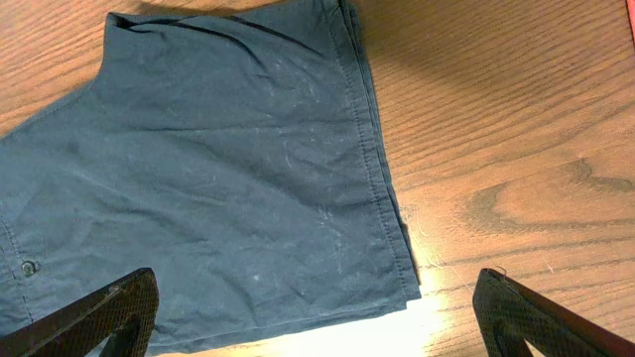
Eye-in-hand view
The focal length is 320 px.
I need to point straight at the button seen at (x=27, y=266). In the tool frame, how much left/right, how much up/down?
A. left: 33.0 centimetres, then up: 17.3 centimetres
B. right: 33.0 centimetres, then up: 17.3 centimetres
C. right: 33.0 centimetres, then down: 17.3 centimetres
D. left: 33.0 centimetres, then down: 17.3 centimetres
D.
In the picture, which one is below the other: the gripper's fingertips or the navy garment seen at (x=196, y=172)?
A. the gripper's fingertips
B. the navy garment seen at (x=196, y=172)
A.
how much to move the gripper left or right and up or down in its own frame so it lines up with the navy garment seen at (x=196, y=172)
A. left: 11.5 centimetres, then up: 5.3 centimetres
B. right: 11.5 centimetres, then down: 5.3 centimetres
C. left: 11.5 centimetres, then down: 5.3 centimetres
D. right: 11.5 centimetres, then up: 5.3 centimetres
C.
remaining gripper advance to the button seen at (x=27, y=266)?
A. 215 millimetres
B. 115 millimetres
A.
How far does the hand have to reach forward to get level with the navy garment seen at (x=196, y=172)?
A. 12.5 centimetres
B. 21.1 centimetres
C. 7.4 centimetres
B.
